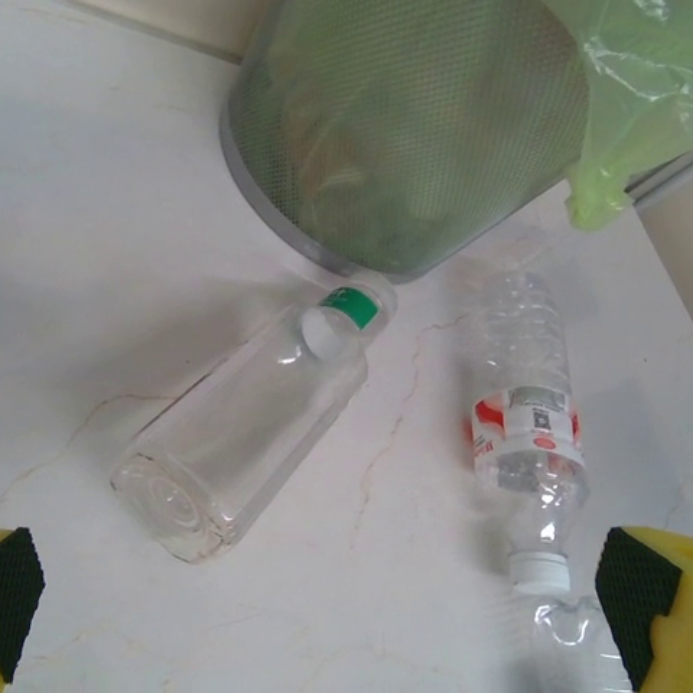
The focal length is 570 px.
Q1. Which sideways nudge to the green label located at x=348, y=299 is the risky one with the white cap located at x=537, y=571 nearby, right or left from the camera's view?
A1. Right.

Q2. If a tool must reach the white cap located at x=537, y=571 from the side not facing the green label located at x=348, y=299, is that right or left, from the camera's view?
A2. Right.

